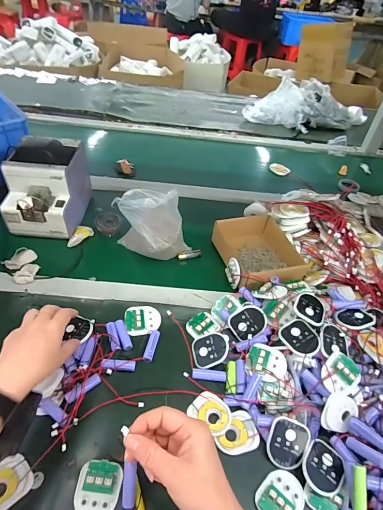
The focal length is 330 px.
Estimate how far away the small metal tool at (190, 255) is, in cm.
67.8
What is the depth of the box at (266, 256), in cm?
66.2
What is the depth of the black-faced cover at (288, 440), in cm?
42.4
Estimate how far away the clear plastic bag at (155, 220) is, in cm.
61.6
